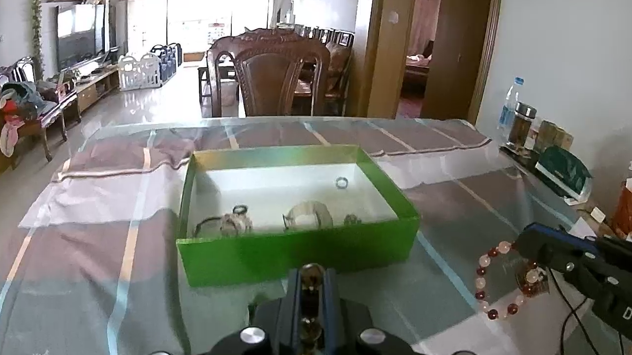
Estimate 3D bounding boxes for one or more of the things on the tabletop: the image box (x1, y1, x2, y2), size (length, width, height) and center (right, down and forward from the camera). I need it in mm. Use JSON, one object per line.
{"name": "green box", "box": [177, 146, 419, 287], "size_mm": [301, 215, 67], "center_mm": [-36, 35, 403]}

